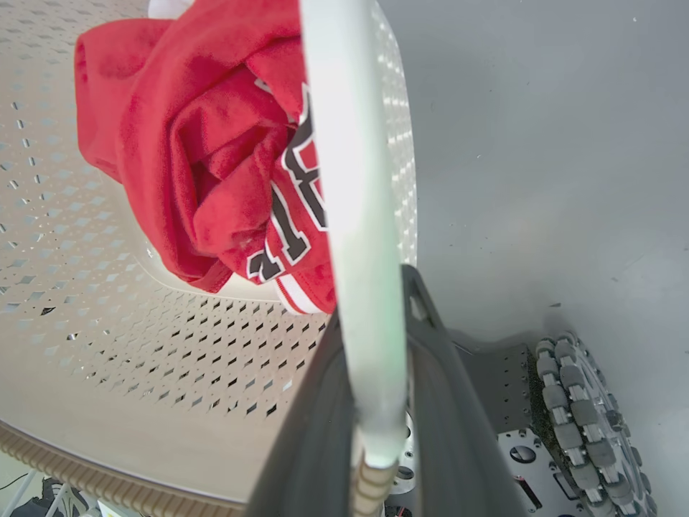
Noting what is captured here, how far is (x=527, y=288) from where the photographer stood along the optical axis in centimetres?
47.5

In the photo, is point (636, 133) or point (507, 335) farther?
point (507, 335)

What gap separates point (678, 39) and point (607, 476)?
42.4cm

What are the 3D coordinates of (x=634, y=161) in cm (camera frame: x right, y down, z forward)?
(32.4, -10.9, 36.2)

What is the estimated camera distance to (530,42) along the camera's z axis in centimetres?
34.4

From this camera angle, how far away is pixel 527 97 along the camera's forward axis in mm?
368

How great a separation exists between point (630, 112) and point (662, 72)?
0.04 m

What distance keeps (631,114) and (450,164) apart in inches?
7.81

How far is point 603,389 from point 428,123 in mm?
433

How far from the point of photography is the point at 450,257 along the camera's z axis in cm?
49.8

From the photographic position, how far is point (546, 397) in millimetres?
360

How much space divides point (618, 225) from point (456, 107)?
0.802 ft

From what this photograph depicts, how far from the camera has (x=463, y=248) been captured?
1.591ft

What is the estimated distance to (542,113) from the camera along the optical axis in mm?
371

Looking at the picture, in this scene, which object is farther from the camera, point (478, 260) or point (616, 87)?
point (478, 260)

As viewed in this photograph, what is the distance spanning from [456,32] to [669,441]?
65.5cm

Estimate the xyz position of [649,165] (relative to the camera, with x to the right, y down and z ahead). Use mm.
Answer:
(339, -104, 358)

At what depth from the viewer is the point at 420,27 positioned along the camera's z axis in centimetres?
37.7

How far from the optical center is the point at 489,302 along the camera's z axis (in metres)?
0.51

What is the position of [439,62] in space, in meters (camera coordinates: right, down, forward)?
(0.107, -0.221, 0.388)
